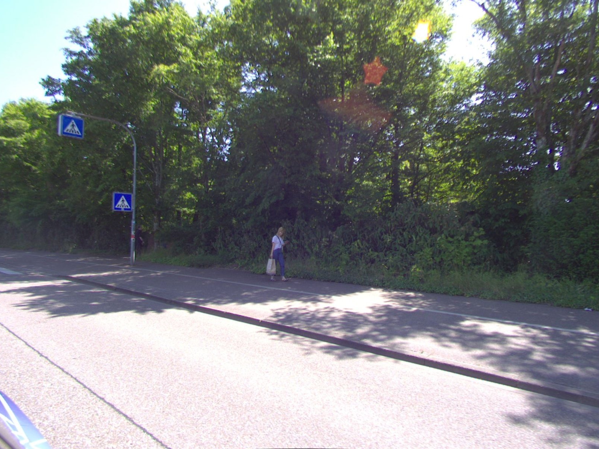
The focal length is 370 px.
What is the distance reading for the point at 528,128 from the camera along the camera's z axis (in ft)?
35.3

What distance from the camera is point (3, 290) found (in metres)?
10.6

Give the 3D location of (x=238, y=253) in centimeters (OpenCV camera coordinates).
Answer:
(-239, 112, 1467)

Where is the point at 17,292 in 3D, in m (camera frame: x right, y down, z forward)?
(-7.58, 1.78, 10.16)

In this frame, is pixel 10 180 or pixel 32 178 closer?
pixel 32 178

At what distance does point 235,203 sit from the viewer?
17243mm

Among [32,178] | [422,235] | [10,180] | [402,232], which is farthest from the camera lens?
[10,180]

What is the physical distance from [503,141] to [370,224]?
4.50 meters

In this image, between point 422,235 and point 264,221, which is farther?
point 264,221

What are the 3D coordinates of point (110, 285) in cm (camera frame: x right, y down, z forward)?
(-560, 177, 1117)

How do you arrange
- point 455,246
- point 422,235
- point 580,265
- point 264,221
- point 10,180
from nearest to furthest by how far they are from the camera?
point 580,265 → point 455,246 → point 422,235 → point 264,221 → point 10,180

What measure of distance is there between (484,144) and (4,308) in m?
13.0

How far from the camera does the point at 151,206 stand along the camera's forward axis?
66.0 feet

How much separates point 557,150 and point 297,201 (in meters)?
8.23

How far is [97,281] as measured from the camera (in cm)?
1232

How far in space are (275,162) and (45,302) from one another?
9.06 metres

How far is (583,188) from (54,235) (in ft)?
116

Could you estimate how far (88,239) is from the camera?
29121 mm

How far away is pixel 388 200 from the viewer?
13526 millimetres

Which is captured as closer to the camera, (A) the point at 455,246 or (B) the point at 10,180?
(A) the point at 455,246

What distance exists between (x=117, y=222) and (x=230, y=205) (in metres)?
14.8

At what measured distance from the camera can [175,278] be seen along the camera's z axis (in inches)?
498

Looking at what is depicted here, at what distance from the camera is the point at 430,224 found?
34.8 feet
